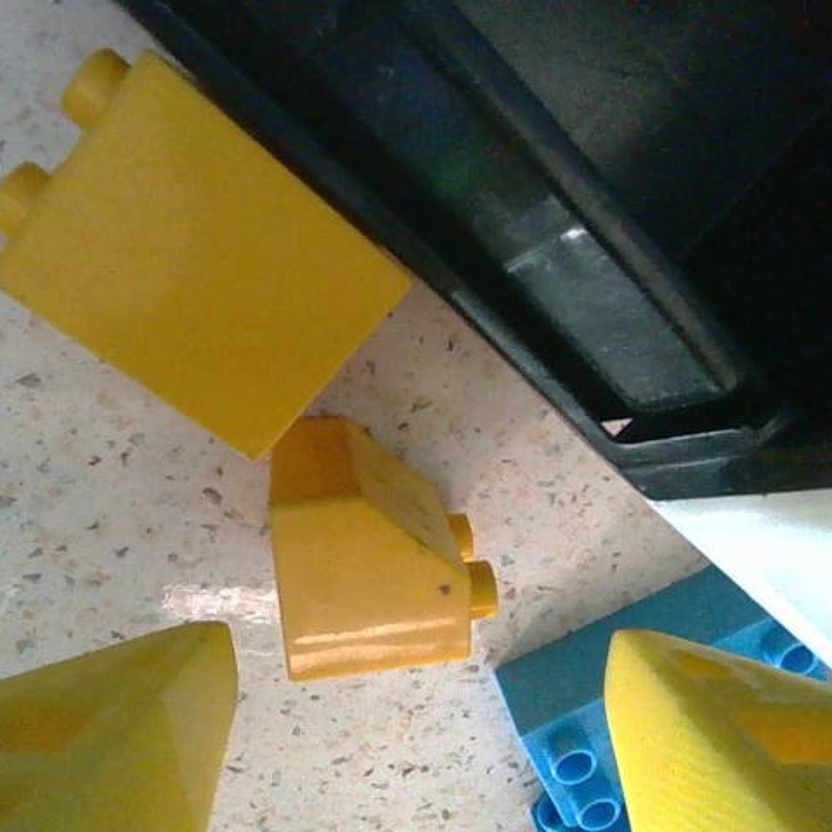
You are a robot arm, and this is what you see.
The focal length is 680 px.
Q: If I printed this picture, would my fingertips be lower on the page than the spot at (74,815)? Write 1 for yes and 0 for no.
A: 0
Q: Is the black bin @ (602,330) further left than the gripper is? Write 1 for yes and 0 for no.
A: 0
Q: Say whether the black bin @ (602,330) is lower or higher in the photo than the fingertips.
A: higher
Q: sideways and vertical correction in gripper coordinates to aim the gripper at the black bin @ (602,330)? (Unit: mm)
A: 22 mm to the right / 45 mm up
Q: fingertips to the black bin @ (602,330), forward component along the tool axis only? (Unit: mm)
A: about 11 mm
